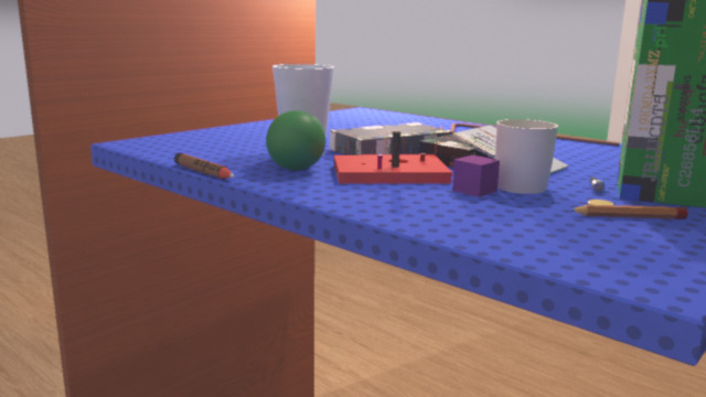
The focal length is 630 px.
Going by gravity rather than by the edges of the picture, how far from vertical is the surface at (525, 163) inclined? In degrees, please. 4
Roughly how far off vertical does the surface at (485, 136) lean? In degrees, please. 72
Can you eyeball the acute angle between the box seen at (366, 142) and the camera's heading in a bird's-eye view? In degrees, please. 59
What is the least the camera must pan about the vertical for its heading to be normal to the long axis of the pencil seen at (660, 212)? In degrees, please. 2
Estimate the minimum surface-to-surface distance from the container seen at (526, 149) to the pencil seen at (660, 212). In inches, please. 2.8
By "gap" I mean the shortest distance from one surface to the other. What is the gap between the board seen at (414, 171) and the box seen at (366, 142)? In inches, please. 0.9
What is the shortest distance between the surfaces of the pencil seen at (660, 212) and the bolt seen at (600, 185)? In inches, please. 2.9
